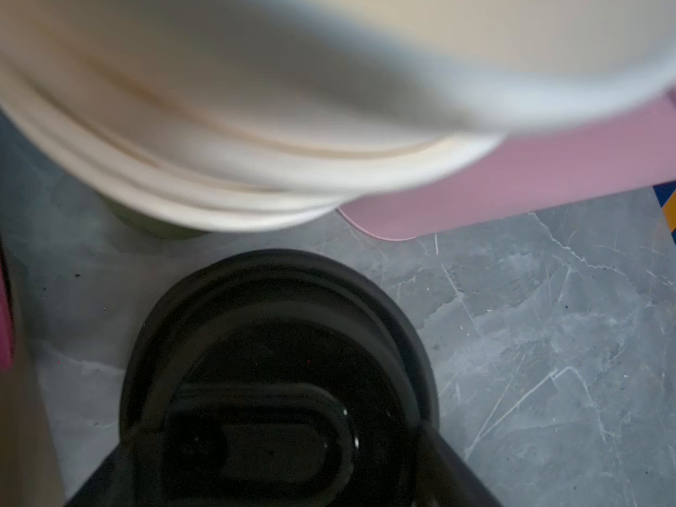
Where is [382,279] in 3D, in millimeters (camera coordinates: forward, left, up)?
(215, -23, -13)

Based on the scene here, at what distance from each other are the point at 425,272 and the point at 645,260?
257 mm

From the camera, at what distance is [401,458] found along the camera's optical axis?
0.294 ft

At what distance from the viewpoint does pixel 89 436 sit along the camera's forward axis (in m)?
0.13

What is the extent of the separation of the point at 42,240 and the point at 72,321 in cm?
3.2

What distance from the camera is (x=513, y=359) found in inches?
10.41

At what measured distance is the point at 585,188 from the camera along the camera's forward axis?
13.2 cm

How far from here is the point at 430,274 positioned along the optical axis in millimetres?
234

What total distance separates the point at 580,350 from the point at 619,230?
0.381 ft

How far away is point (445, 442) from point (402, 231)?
123 mm

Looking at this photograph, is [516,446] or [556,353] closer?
[516,446]

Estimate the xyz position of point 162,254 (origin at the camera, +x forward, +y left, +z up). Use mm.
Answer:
(152, 78, 0)

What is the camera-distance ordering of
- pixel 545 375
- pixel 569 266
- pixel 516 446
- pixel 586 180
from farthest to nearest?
pixel 569 266, pixel 545 375, pixel 516 446, pixel 586 180

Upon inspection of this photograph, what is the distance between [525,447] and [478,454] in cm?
4.2

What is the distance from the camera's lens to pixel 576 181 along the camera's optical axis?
0.13m

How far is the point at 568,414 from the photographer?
28.7 centimetres

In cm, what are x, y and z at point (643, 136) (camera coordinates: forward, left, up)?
(10.3, -7.5, 2.8)

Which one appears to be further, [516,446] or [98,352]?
[516,446]

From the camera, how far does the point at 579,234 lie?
0.32 m

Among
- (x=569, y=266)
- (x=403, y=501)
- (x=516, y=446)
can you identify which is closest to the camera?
(x=403, y=501)

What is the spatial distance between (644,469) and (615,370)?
73 mm

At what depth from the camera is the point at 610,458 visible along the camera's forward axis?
30.6 cm

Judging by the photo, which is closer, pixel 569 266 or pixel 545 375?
pixel 545 375
